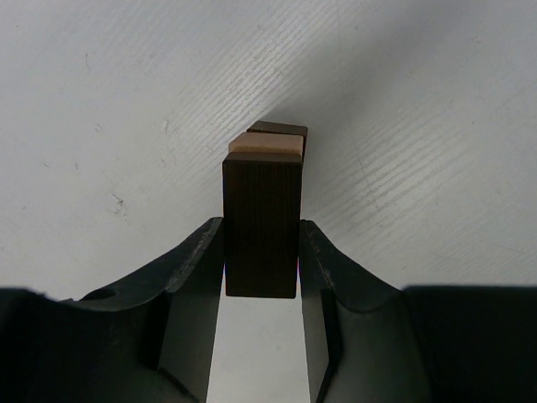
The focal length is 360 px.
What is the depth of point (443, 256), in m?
0.22
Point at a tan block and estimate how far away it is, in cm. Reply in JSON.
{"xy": [266, 144], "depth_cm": 15.0}
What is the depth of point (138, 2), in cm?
19.1
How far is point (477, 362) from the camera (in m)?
0.03
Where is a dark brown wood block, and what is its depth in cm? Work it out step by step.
Location: (261, 227)
Edges: (259, 297), (263, 154)
Size in pixels = √((263 - 259)² + (297 - 154)²) = 143 px
Real size ≈ 6.0 cm
Distance = focal length · real size / size in pixels = 360 · 6.0 / 143 = 15.1 cm
